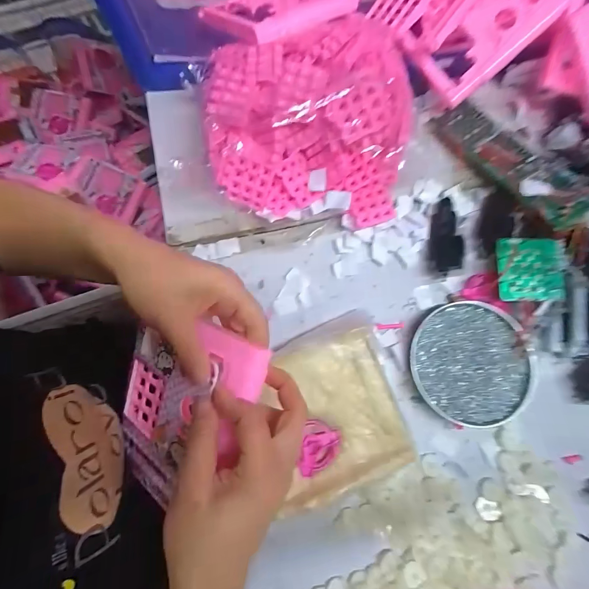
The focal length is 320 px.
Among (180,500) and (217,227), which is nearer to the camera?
(180,500)

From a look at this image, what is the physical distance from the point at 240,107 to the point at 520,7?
35.5cm

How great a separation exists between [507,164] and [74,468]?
0.535m

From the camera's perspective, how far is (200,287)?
0.240 metres

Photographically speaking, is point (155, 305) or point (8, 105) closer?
point (155, 305)

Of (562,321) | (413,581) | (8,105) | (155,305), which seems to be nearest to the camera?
(155,305)

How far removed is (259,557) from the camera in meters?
0.347

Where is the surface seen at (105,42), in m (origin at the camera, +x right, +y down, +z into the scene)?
(-0.548, -0.730, 0.937)

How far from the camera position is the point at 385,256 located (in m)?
0.410

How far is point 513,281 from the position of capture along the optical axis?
37.1 centimetres

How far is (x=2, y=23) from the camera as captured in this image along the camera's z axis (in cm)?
84.9

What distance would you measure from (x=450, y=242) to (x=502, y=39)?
25.3 centimetres

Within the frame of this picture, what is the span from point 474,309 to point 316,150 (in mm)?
267

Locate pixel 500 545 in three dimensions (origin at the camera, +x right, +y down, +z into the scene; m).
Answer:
(0.216, 0.263, 0.339)

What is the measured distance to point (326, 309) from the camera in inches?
15.81

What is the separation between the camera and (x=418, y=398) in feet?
1.243

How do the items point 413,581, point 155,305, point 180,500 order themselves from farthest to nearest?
point 413,581, point 155,305, point 180,500

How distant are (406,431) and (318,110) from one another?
0.343 meters

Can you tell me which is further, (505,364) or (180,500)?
(505,364)

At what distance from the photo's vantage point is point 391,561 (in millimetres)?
338

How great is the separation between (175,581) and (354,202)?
0.380 meters

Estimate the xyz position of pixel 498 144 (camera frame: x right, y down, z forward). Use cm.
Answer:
(26.3, -19.3, 41.7)

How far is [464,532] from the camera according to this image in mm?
343
